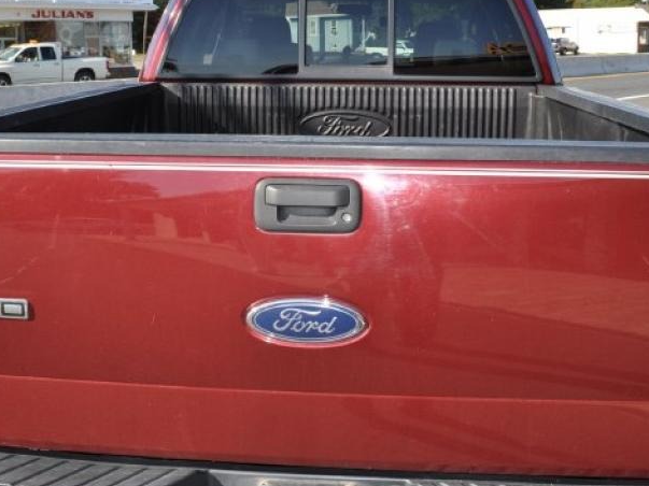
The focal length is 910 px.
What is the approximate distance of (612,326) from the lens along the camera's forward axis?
2100 millimetres

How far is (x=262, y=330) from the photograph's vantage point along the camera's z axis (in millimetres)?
2170

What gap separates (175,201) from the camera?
6.92 ft

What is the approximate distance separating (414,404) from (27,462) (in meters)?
1.00

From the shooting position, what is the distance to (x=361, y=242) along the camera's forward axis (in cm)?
209

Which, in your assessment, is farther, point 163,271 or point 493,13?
point 493,13

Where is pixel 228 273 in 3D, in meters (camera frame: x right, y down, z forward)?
(-0.23, 0.07, 2.13)

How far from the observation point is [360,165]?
2.07 m

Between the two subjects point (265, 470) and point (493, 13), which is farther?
point (493, 13)

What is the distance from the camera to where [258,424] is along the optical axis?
7.39ft

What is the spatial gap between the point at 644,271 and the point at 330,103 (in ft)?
8.27

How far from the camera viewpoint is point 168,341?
221 cm

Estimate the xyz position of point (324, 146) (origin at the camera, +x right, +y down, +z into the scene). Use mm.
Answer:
(0, -222, 2085)

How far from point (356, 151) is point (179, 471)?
3.01ft

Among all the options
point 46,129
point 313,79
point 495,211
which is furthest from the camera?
point 313,79

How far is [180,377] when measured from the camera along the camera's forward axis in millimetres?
2240

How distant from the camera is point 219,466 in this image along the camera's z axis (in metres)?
2.31

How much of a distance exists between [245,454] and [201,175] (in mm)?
713

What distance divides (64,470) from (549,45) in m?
3.12

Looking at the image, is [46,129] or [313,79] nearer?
[46,129]

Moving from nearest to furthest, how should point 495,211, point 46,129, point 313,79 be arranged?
point 495,211, point 46,129, point 313,79

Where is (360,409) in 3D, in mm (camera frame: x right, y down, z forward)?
(84, 398, 2212)

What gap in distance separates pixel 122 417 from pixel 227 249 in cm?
54
